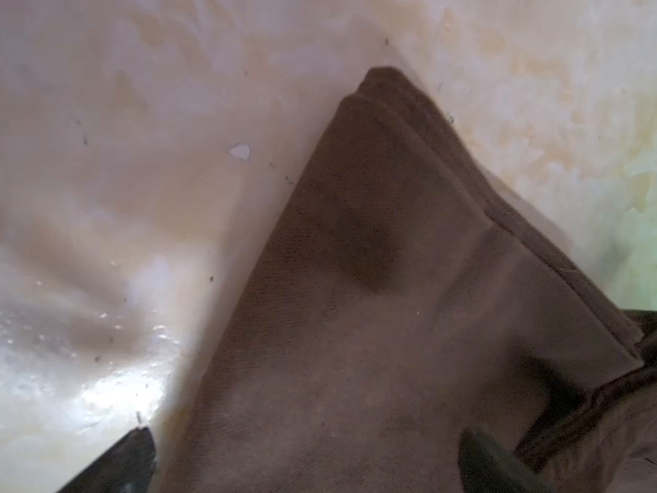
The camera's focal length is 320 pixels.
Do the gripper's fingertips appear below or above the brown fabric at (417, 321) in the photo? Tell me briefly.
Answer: In the photo, the gripper's fingertips are below the brown fabric at (417, 321).
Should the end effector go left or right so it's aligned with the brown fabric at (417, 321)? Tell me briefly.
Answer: Confirmed: right.
